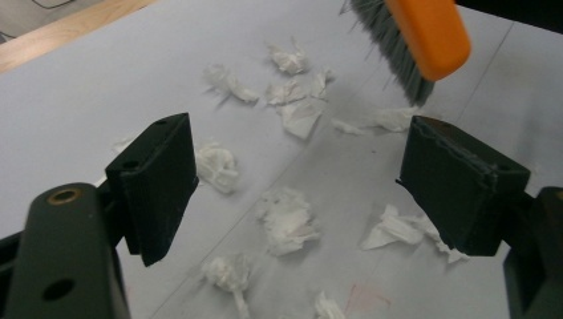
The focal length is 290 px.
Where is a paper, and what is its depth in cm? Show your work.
Pixel: (219, 79)
Edges: (208, 68), (248, 102)
Size in pixels = √((248 - 208)² + (102 - 68)²) = 52 px
Actual size ≈ 4.9 cm
Distance = focal length × actual size / size in pixels = 290 × 4.9 / 52 = 27.3 cm
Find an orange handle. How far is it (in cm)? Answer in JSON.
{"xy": [429, 21], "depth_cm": 12.6}
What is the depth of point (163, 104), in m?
0.27
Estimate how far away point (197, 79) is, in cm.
29.1
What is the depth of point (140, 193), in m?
0.07
